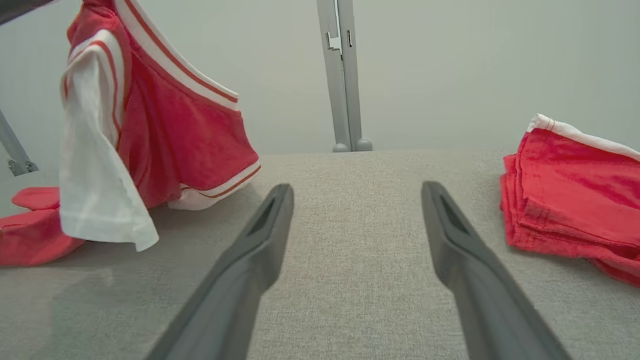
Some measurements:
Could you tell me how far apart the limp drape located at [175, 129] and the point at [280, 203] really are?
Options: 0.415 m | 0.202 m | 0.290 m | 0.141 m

0.202 m

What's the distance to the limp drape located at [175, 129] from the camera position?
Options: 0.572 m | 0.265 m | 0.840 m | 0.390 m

0.265 m

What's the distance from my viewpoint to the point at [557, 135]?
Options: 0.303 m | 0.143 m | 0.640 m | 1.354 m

0.303 m

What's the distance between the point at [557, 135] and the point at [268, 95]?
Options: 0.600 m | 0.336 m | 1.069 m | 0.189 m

0.600 m

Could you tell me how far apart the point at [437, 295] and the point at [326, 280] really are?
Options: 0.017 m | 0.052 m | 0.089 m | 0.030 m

0.089 m

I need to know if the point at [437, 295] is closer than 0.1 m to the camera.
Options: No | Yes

No

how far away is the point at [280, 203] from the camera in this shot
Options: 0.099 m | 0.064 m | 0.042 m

0.099 m

